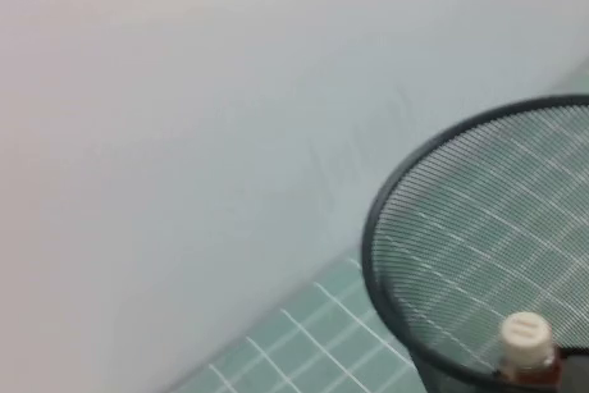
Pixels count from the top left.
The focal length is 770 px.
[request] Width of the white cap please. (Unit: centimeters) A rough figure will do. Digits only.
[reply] 3
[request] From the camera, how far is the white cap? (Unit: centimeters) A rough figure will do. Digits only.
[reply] 49
